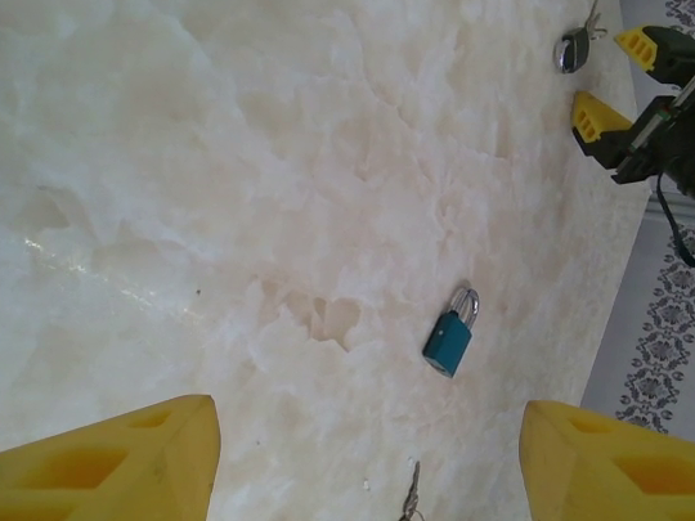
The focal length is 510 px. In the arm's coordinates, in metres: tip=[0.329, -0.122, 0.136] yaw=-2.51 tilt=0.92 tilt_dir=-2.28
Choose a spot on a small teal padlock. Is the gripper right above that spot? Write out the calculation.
Small teal padlock: pixel (444, 350)
Where the gripper would land: (82, 282)
Gap right in the image ≈ 0.214 m
Gap up in the image ≈ -0.106 m
Image right, in the arm's axes = (cos(yaw), sin(yaw)) = (cos(-2.51), sin(-2.51)) = (-0.807, -0.590)
Image up, in the arm's axes = (-sin(yaw), cos(yaw)) = (0.590, -0.807)
Move = gap right × image right + gap up × image up = 0.214 × (-0.807, -0.590) + (-0.106) × (0.590, -0.807) = (-0.235, -0.041) m
Goal = tip + move = (0.329, -0.122) + (-0.235, -0.041) = (0.094, -0.163) m
Distance to move = √((-0.235)² + (-0.041)²) = 0.239 m
Lined up (within 0.02 m)? 0.239 ≥ 0.02, so no
